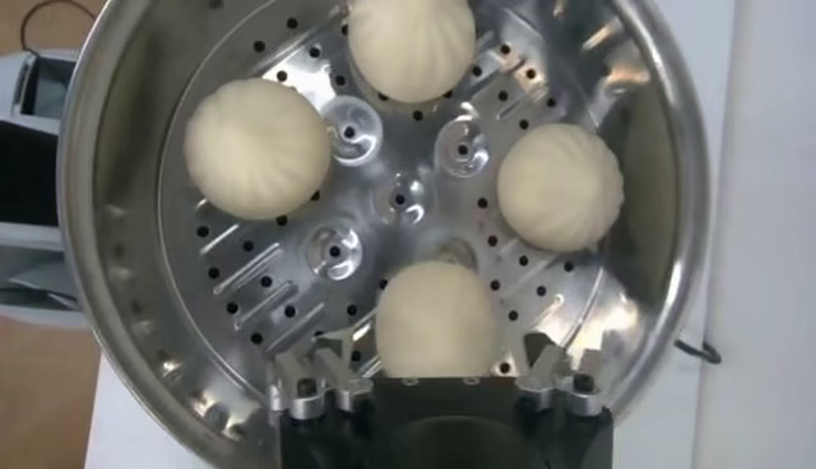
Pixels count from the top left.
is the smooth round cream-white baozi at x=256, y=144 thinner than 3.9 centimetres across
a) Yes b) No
b) No

